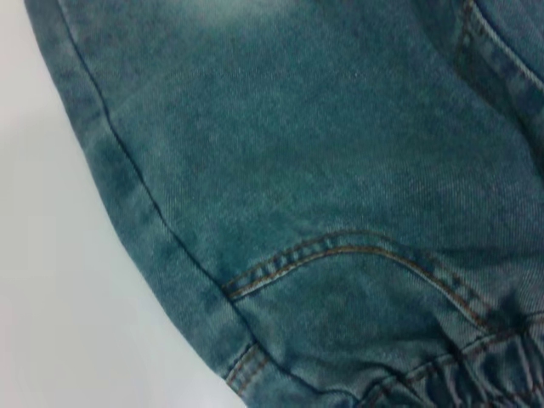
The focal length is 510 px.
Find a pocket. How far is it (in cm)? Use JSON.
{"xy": [352, 308], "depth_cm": 28.0}
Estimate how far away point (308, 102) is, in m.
0.292
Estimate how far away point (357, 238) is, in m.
0.285
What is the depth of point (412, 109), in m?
0.288
